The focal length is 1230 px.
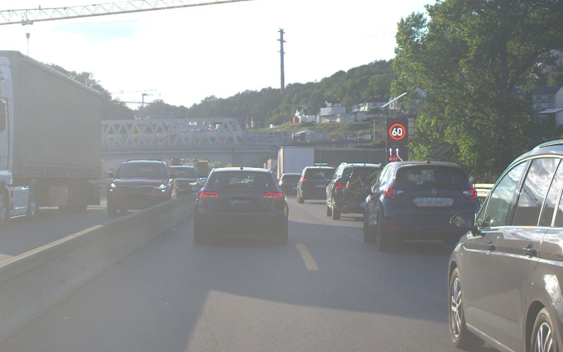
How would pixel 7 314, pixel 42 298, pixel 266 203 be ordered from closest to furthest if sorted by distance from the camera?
1. pixel 7 314
2. pixel 42 298
3. pixel 266 203

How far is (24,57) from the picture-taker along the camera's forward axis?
29.3 metres

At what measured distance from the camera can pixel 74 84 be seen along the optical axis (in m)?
35.0

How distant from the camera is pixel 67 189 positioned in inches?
1343

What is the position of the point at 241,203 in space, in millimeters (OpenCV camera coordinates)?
(-682, 473, 21154)

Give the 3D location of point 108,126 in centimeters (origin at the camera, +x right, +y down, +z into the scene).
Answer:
(-578, -166, 4101)

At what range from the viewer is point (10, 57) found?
29.3 metres

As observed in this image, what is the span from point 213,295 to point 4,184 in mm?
14112

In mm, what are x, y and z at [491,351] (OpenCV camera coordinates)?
(1560, 1292, 9173)

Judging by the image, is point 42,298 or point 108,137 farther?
point 108,137

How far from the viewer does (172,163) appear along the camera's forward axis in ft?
125

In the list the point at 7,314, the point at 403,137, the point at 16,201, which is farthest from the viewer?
the point at 403,137

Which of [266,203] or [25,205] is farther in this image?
[25,205]

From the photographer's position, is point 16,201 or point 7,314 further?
point 16,201

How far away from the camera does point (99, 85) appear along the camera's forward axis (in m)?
39.2

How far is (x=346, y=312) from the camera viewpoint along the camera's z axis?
12.3m

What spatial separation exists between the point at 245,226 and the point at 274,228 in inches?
19.9

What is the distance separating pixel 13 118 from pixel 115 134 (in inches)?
641

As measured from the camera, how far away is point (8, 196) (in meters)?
26.9

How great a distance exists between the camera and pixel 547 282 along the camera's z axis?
22.9 feet

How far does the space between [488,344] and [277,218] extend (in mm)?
12102

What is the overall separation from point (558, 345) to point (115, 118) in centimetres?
3676

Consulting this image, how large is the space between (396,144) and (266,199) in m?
55.1
